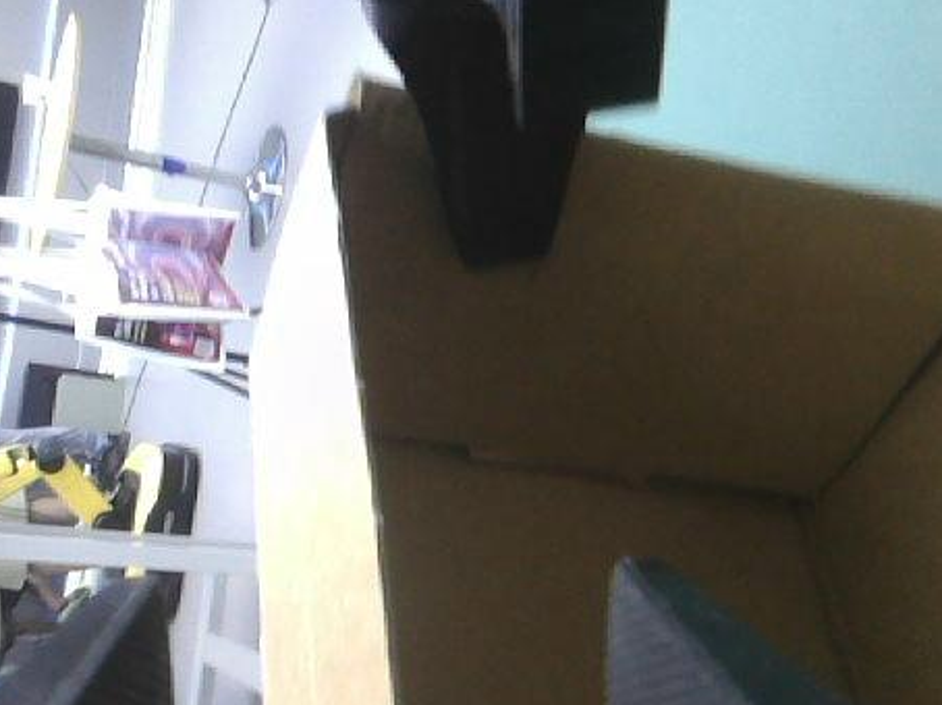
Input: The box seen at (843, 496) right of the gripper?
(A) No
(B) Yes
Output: B
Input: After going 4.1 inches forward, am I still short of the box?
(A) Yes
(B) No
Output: A
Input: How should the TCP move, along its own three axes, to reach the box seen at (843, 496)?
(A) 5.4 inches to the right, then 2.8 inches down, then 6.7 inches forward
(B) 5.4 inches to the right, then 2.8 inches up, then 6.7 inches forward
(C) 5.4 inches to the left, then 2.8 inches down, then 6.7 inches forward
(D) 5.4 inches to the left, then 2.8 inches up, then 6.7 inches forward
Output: A
